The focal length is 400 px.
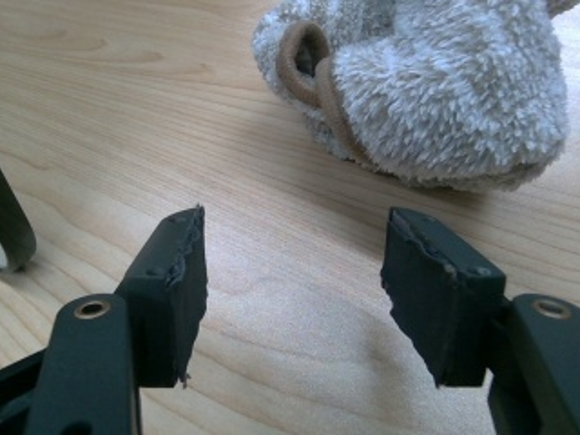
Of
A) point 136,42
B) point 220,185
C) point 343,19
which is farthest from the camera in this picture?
point 136,42

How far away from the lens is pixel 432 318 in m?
0.081

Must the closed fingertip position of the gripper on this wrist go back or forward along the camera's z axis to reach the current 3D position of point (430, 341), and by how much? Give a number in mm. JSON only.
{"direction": "back", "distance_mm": 31}

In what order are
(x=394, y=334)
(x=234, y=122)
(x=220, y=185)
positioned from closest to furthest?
(x=394, y=334)
(x=220, y=185)
(x=234, y=122)

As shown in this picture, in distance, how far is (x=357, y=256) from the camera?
0.147 m

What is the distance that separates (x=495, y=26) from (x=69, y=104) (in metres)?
0.215

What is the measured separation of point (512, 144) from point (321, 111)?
59mm

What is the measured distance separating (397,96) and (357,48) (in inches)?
1.23

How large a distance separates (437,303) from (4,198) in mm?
147

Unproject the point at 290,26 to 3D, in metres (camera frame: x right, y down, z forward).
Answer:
(0.000, -0.066, 0.135)

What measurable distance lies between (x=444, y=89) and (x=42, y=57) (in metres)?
0.262

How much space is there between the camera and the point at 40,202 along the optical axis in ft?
0.591

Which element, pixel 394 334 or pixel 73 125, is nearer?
pixel 394 334

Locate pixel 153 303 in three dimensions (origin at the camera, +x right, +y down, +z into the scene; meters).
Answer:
(-0.024, 0.015, 0.068)

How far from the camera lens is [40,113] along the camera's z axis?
0.712 ft

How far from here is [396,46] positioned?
122 millimetres

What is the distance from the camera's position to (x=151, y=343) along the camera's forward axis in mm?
70

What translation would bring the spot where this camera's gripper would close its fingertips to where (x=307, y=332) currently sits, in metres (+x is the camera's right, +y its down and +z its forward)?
(0.004, 0.032, 0.021)

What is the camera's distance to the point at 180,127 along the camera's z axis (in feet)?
0.642

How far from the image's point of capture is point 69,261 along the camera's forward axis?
16.0 cm

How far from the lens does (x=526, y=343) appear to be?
0.204 ft

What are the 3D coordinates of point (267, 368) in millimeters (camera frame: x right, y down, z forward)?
(-8, 49, 128)

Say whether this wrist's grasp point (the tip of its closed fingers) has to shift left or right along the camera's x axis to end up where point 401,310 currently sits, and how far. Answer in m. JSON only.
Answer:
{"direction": "right", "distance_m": 0.025}

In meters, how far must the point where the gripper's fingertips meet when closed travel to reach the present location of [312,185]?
0.058

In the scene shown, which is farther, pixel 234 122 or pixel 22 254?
pixel 234 122

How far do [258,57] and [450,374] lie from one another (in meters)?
0.119
